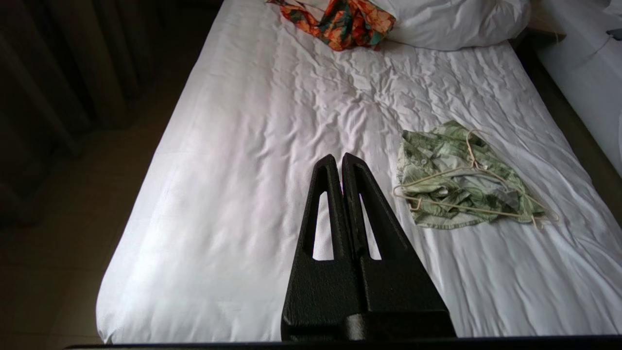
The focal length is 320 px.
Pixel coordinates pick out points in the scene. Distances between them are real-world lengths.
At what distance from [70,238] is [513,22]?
6.076 ft

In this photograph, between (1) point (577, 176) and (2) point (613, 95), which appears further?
(2) point (613, 95)

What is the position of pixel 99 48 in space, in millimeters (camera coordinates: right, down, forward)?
(-720, -450, 1064)

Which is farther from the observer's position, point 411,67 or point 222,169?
point 411,67

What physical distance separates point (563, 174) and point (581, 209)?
115 mm

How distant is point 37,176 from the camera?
1.22 metres

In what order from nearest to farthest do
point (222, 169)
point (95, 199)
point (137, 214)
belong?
point (137, 214) < point (222, 169) < point (95, 199)

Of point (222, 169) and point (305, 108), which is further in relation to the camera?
point (305, 108)

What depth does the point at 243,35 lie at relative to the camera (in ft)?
3.25

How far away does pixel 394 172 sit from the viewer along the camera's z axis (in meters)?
0.78

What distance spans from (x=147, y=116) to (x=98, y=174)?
1.215ft

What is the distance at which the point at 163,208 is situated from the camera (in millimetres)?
607

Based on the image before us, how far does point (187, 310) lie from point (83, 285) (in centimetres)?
74.6

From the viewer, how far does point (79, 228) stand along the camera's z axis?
113.1cm

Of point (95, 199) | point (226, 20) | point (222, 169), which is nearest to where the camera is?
point (222, 169)

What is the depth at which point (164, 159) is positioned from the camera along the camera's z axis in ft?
2.20

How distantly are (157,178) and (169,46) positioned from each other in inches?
59.00

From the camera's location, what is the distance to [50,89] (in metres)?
1.05

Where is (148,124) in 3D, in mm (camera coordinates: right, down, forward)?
(-753, -260, 1461)

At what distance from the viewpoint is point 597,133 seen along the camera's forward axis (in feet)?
4.70

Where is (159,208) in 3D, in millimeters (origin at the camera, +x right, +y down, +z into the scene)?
(-291, 55, 606)

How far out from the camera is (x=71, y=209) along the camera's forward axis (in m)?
1.17

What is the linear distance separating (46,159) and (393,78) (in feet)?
4.49
